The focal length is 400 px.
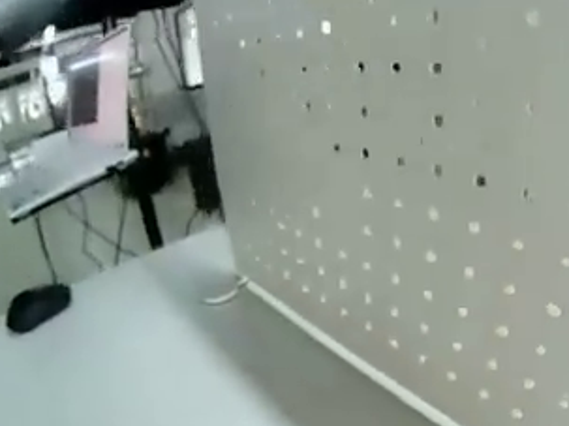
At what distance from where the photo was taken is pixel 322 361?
32.0cm

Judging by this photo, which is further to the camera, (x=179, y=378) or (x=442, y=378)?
(x=179, y=378)

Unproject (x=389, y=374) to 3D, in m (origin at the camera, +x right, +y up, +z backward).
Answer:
(0.080, -0.122, -0.278)

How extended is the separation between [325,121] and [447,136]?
0.300 feet

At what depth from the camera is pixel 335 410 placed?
0.882 ft

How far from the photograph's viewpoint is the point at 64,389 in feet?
1.013

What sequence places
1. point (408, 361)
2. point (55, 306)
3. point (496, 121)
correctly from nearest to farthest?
point (496, 121) → point (408, 361) → point (55, 306)

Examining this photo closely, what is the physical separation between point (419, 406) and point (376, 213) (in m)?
0.147

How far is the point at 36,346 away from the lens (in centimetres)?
37.3

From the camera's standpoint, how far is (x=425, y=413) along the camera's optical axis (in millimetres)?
249

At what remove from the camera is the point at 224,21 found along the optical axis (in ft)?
1.039

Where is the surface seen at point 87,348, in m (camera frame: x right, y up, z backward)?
(-0.210, -0.136, -0.365)

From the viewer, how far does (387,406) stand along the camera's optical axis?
10.39 inches

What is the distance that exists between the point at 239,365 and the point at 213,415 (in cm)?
6.0

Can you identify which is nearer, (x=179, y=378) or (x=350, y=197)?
(x=350, y=197)

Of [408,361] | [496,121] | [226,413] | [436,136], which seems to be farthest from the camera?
[226,413]

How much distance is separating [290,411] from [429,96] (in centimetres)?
23.6

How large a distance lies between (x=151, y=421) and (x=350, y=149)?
0.254m

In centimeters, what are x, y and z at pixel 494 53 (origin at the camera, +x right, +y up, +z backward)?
(8.9, 7.3, -14.6)

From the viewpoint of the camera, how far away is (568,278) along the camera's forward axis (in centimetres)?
14.5

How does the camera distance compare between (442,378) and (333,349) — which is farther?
(333,349)

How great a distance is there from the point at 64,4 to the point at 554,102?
742 mm

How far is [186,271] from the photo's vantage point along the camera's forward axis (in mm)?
496
